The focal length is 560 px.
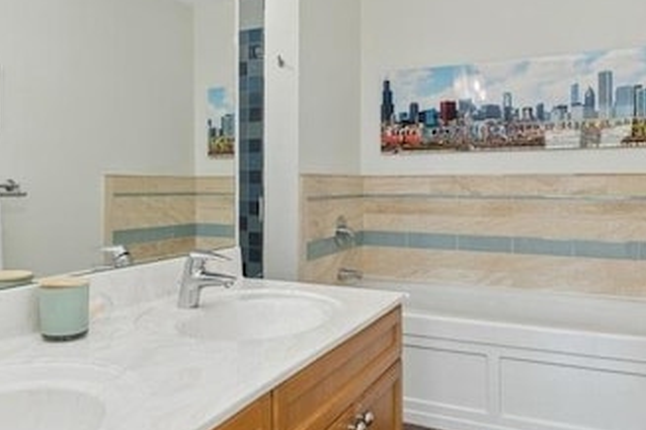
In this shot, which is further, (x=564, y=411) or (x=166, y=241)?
(x=564, y=411)

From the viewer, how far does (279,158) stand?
2737 mm

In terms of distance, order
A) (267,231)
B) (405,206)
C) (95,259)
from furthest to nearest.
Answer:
(405,206) → (267,231) → (95,259)

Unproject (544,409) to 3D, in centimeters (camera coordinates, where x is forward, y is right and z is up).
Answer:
(260, 95, -85)

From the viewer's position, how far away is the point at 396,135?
3.51 meters

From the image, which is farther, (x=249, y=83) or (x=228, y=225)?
(x=249, y=83)

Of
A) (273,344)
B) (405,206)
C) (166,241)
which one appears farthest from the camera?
(405,206)

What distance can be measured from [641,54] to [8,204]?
3.09 meters

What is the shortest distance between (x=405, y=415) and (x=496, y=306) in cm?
86

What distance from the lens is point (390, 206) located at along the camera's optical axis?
11.7ft

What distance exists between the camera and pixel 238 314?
1.58 metres

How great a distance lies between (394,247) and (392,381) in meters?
2.02

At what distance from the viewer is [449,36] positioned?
3414 mm

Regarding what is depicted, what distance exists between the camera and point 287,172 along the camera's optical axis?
2.74 metres

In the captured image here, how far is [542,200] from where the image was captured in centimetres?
326

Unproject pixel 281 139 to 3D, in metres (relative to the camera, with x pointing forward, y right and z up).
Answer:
(2.74, -0.22, 0.38)

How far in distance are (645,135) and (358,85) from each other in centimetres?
156

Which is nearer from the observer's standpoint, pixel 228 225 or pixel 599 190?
pixel 228 225

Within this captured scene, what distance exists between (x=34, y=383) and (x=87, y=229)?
1.81 feet

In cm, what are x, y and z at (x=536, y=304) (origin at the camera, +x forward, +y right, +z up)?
(323, 115, -49)

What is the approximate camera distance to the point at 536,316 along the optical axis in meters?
3.12

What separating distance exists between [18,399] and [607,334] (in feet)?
7.96

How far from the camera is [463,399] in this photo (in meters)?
2.73
